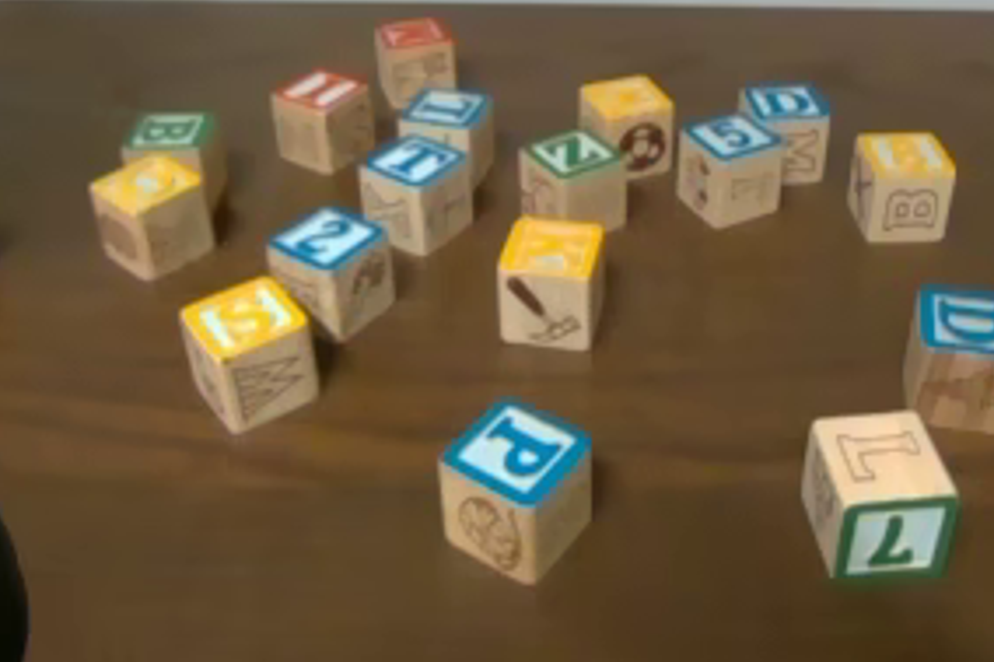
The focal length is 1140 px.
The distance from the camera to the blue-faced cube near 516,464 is eleven inches.
